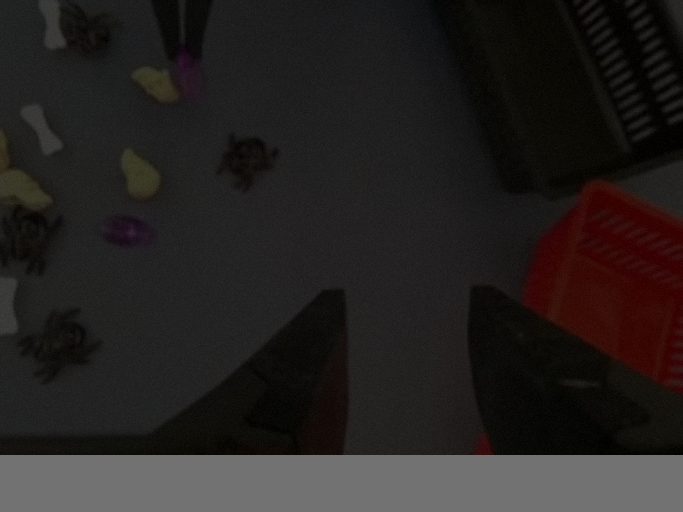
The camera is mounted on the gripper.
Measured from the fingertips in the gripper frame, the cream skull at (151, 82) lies 10.6 cm left, 2.1 cm up and 19.3 cm forward.
